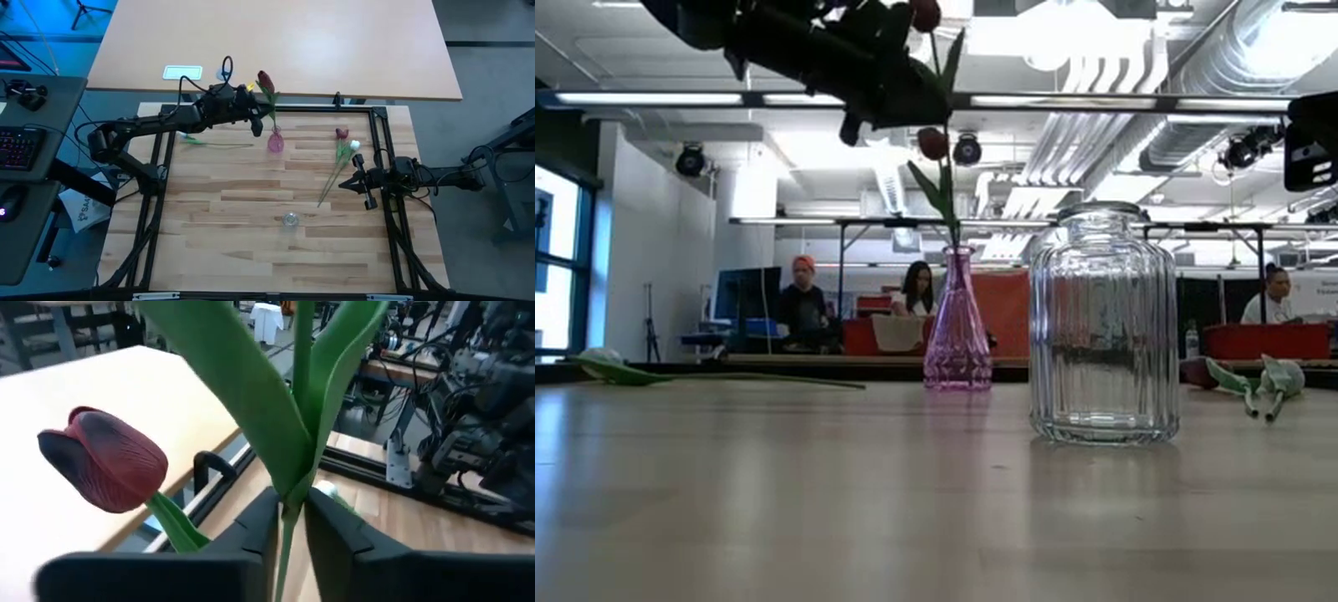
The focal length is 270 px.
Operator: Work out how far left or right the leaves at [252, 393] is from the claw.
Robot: In the left-right direction, the leaves at [252, 393] is displaced from the claw by 1.5cm left.
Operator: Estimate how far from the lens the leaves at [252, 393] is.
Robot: The range from the camera to the leaves at [252, 393] is 7.9cm.
